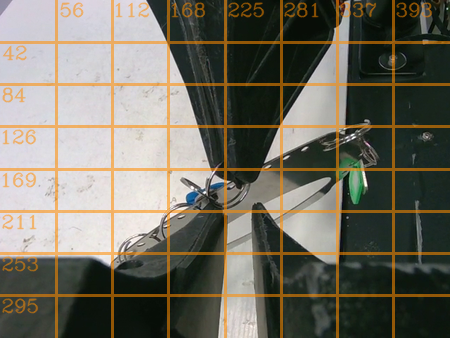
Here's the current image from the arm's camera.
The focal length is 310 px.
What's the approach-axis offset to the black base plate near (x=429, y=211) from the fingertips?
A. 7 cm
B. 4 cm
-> A
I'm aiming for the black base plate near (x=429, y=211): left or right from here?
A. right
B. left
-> A
